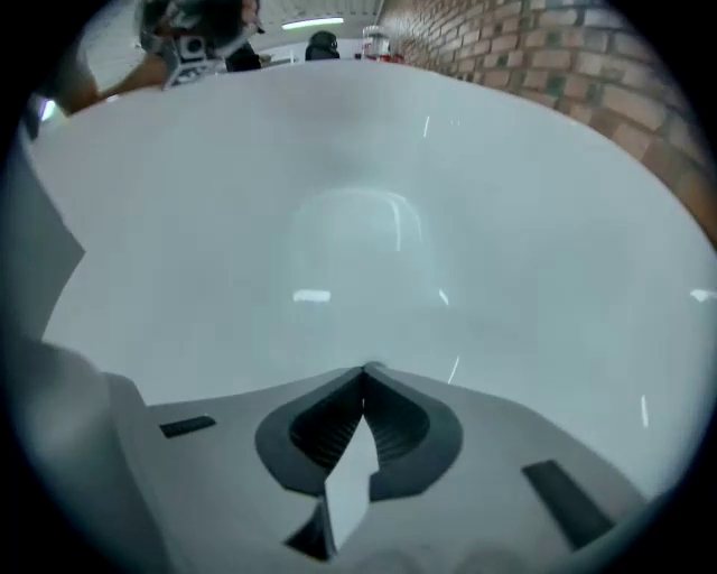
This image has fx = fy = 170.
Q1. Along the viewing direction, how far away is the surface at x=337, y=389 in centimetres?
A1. 7.5 centimetres.

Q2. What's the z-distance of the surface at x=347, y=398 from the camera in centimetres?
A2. 8.4 centimetres.

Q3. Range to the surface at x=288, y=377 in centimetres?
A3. 33.7 centimetres.

